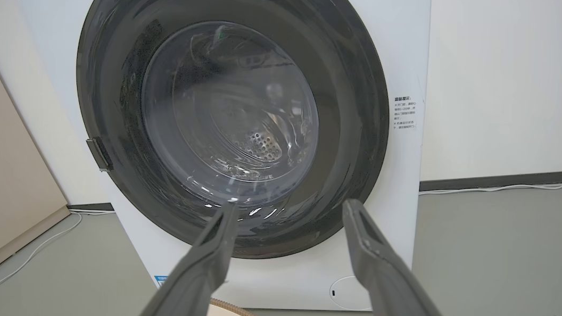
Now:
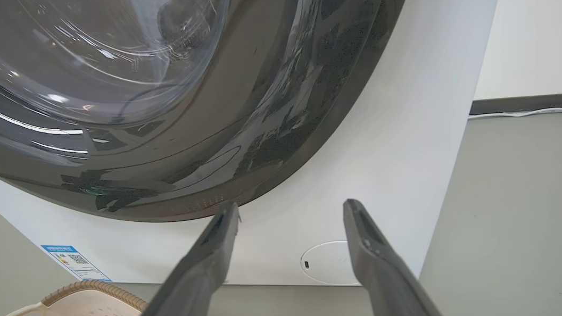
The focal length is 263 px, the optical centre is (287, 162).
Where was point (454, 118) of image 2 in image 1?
[410, 206]
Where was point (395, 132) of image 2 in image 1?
[383, 211]
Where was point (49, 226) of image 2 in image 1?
[162, 259]
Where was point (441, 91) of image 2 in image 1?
[402, 194]
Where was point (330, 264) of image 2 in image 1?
[349, 293]
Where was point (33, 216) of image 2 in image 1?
[155, 252]
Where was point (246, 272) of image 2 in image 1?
[291, 297]
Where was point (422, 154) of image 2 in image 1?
[398, 222]
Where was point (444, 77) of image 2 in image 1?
[402, 189]
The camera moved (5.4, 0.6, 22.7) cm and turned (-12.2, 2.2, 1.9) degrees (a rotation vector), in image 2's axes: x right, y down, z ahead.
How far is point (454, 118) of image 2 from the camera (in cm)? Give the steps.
Same point in image 1: (410, 206)
Lens distortion: small
Corrected for the turn = (410, 206) rotated by (12.2, -2.2, -1.9) degrees = (397, 146)
Shift in x = 397 - 454 = -57 px
Pixels from centre = 397 - 287 = 110 px
Depth = (focal length * move right - pixels from centre * move ahead) / shift = (263 * 5.4 - 110 * 22.7) / (-57) = (1420.2 - 2497) / (-57) = -1076.8 / (-57) = 18.9 cm
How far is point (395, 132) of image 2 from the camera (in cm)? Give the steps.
Same point in image 1: (383, 211)
Lens distortion: small
Corrected for the turn = (383, 211) rotated by (12.2, -2.2, -1.9) degrees = (371, 151)
Shift in x = 371 - 395 = -24 px
Pixels from centre = 371 - 287 = 84 px
Depth = (focal length * move right - pixels from centre * move ahead) / shift = (263 * 5.4 - 84 * 22.7) / (-24) = (1420.2 - 1906.8) / (-24) = -486.6 / (-24) = 20.3 cm
